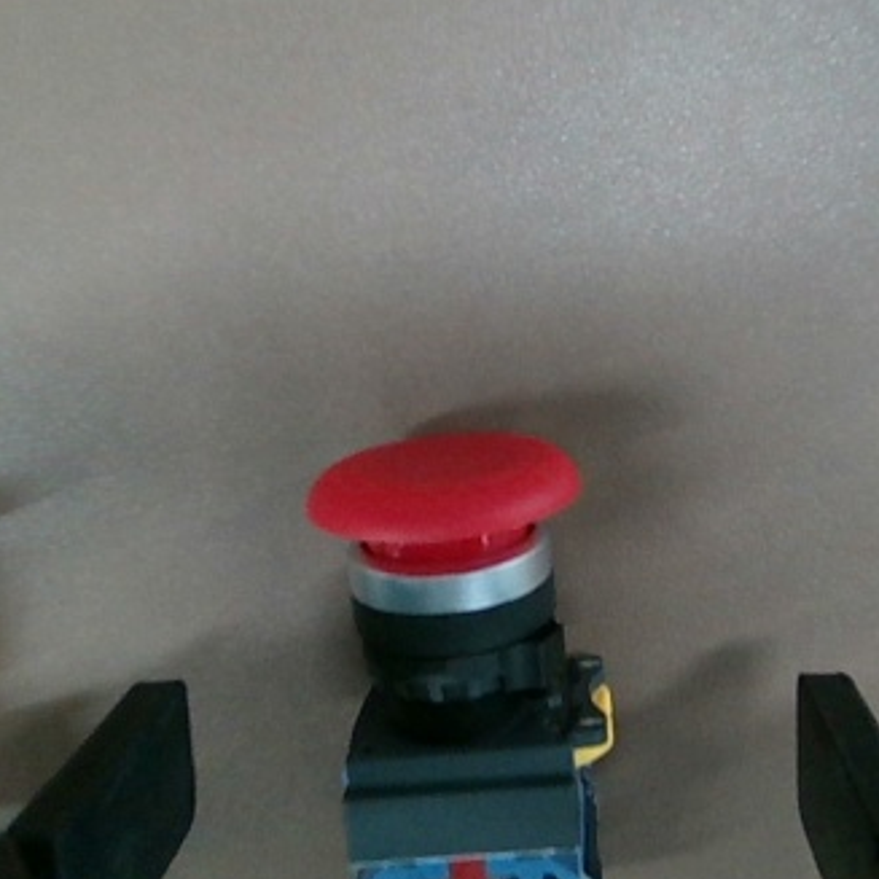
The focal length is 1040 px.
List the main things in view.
Push button, two gripper fingers, plain surface
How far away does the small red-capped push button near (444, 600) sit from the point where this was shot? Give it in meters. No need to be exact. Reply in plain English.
About 0.15 m from the camera.
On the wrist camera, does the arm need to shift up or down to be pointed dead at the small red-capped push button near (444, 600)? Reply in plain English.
Go up.
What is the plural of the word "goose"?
The plural of "goose" is "geese".
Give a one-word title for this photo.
Button
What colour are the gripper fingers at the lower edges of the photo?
The gripper fingers are black.
